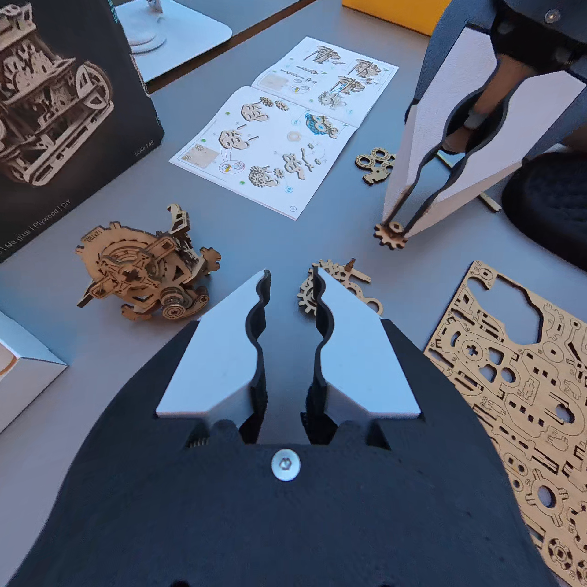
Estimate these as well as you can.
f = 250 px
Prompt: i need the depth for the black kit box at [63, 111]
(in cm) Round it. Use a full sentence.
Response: The camera sees the black kit box at [63, 111] at a depth of 17 cm.

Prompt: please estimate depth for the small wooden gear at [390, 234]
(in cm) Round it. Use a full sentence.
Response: The distance from the camera to the small wooden gear at [390, 234] is 16 cm.

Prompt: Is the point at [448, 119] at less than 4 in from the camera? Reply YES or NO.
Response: NO

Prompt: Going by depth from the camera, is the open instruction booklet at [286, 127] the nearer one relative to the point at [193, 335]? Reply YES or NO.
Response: NO

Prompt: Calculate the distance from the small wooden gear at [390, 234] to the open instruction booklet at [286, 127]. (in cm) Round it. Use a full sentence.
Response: The 3D distance between the small wooden gear at [390, 234] and the open instruction booklet at [286, 127] comes to 19 cm.

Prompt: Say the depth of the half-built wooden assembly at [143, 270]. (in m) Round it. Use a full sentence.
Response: The distance from the camera to the half-built wooden assembly at [143, 270] is 0.13 m.

